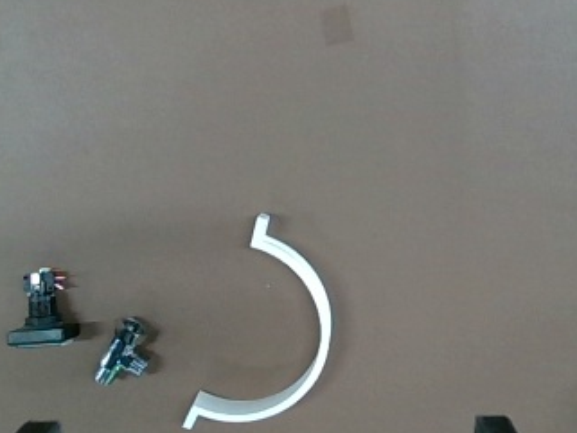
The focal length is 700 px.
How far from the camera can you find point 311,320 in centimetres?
59.7

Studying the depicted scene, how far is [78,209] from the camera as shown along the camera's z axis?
60.2 centimetres

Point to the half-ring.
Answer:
[322,317]

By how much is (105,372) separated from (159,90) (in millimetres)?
244

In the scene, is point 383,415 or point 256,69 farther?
point 383,415

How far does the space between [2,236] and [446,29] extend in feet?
1.358

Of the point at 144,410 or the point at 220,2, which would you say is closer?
the point at 220,2

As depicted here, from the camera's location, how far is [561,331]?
0.576m

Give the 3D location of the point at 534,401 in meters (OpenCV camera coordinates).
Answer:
(0.208, 0.156, 0.590)

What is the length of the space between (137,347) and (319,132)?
24.5cm

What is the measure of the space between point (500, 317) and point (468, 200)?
0.103 meters

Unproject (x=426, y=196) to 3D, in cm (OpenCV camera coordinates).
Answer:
(11.4, -1.7, 56.8)

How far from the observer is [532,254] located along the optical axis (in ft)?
1.861

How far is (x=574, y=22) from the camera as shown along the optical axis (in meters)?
0.530

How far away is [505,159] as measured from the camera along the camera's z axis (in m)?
0.556

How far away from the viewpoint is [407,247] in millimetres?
577

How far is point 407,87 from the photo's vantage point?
0.553m
